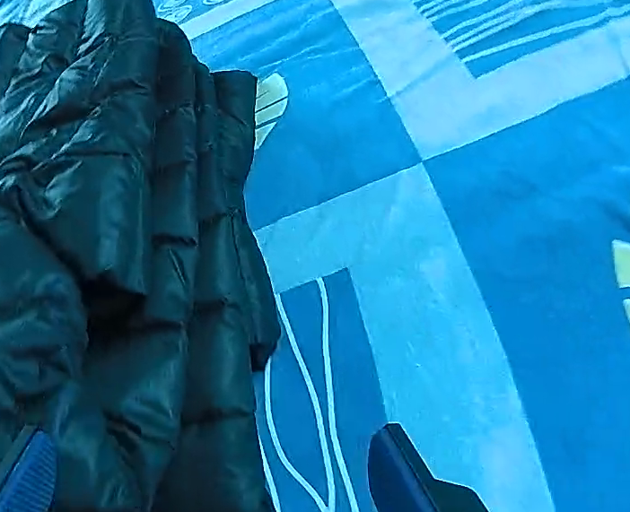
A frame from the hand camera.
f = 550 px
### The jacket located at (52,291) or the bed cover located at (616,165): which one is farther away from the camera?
bed cover

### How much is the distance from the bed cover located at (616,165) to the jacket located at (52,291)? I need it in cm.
20.7

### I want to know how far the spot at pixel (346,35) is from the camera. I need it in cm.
32.4

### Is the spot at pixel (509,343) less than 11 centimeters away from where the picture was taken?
No.

